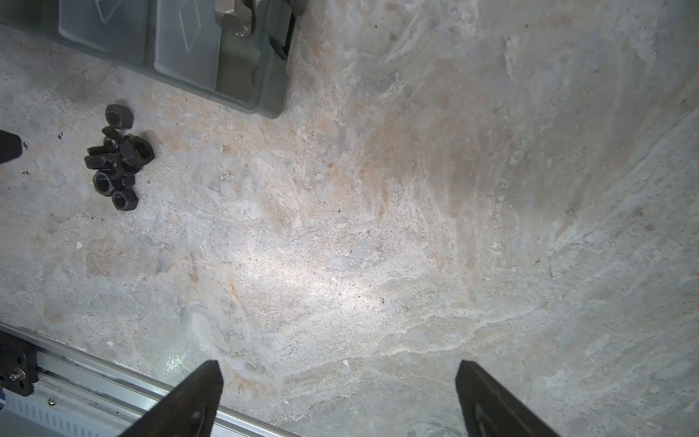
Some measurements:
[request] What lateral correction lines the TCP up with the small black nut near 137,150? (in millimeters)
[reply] Looks like 175 millimeters to the left.
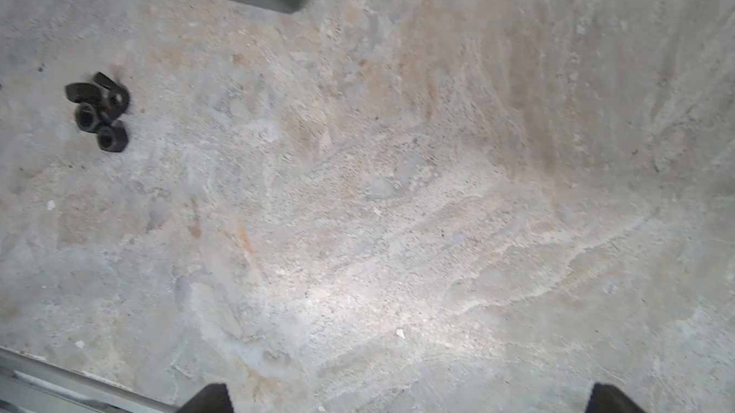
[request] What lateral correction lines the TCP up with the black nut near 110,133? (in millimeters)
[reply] Looks like 223 millimeters to the left.
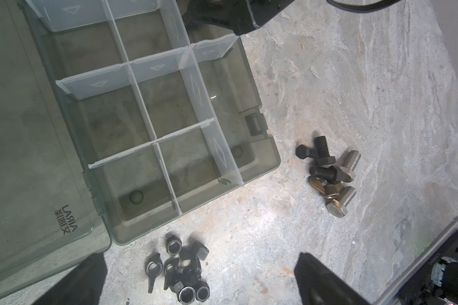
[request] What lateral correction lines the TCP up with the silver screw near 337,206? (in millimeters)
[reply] Looks like 205 millimeters to the right.
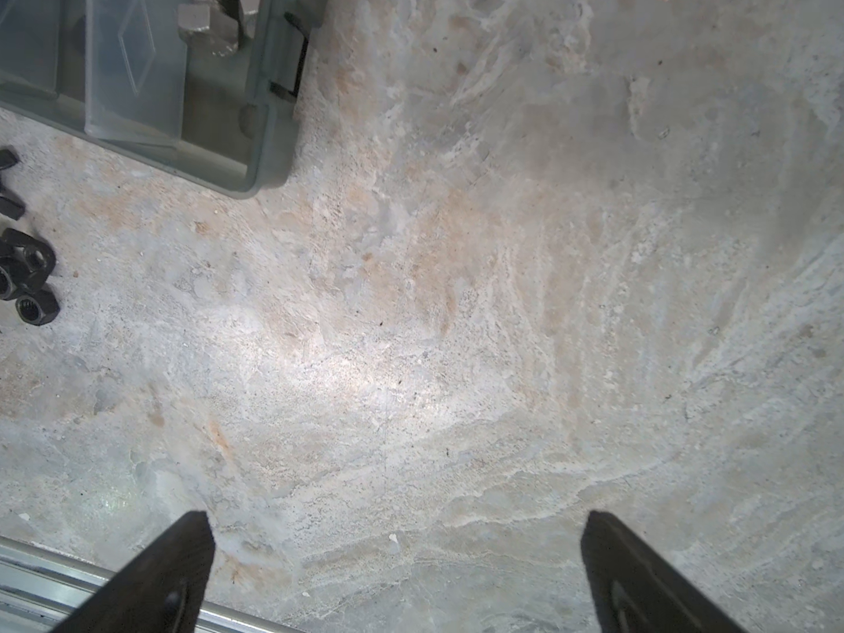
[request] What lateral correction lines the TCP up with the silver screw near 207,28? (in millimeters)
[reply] Looks like 76 millimeters to the left.
